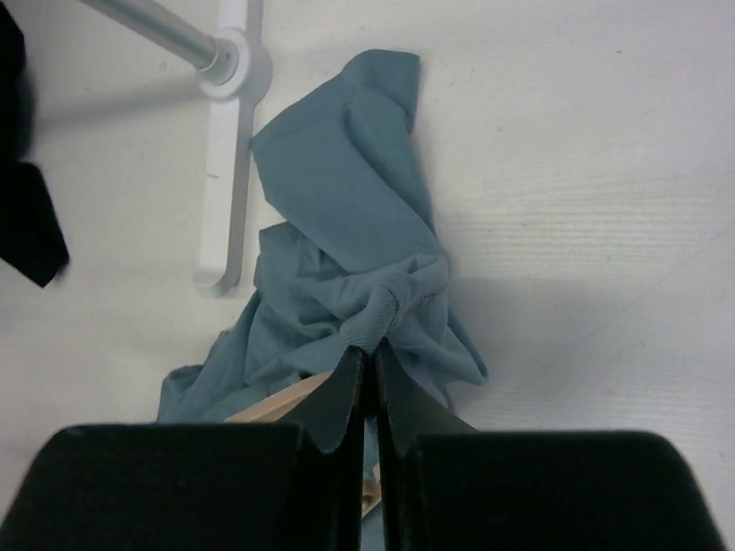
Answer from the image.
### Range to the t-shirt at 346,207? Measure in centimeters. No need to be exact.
I'd say 31 cm.

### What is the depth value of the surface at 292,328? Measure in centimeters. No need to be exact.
31 cm from the camera.

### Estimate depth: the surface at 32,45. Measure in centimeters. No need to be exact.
48 cm, roughly.

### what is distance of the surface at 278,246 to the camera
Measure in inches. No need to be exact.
I'd estimate 13 in.

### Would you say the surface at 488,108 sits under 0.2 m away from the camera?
no

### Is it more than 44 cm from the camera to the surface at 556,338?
no

